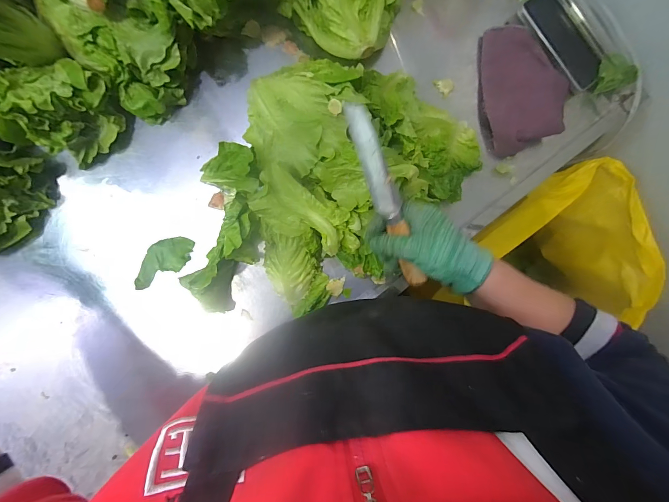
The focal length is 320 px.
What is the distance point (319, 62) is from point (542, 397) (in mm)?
421

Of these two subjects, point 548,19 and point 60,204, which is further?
point 548,19

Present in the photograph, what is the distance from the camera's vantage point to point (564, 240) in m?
0.686

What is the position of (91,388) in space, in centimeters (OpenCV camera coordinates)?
(-33.2, 18.7, 43.3)

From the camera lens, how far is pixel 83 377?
43.3 cm

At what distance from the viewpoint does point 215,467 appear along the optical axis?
0.637 feet

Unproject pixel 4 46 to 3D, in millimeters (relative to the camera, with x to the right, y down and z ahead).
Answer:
(-371, -229, 356)

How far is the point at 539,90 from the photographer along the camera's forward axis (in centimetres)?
45.7

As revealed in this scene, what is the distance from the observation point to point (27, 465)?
0.416 metres

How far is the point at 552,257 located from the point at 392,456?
0.710 meters

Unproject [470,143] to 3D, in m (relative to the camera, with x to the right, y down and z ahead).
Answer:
(0.203, -0.160, 0.473)

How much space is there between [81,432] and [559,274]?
3.086 feet

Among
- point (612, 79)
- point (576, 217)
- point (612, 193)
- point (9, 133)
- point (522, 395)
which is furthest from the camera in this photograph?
point (576, 217)

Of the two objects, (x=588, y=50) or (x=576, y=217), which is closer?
(x=588, y=50)

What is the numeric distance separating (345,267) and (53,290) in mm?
403

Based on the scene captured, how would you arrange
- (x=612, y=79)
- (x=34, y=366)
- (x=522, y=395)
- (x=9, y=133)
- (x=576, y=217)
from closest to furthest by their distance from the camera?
(x=522, y=395) → (x=9, y=133) → (x=34, y=366) → (x=612, y=79) → (x=576, y=217)

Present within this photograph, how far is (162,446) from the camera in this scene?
21.2 centimetres

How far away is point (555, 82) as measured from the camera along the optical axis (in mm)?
462

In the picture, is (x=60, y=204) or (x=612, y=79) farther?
(x=612, y=79)

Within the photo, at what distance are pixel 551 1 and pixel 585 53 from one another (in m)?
0.097

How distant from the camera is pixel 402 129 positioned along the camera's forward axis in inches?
16.91

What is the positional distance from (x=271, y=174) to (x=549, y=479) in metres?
0.375

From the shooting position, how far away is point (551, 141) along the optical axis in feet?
1.660
